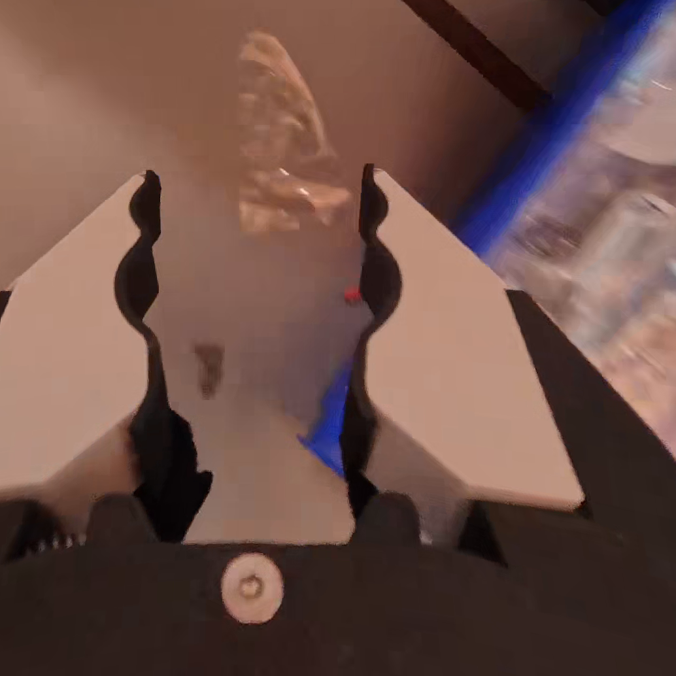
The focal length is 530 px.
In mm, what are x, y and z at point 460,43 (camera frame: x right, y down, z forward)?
(71, -173, 287)

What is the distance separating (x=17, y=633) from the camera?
4.9cm

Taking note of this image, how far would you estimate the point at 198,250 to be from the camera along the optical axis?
0.26 m

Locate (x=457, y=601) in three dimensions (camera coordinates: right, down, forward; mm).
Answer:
(10, 22, 57)

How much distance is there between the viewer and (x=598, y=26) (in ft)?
1.01

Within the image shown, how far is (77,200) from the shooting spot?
238 millimetres

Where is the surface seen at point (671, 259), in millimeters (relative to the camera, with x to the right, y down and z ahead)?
(100, -28, 176)

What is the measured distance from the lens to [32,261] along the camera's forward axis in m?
0.23

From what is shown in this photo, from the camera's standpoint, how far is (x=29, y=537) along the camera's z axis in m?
0.06

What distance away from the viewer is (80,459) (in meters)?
0.07

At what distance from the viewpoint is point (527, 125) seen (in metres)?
0.30

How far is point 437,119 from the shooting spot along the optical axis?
286 mm
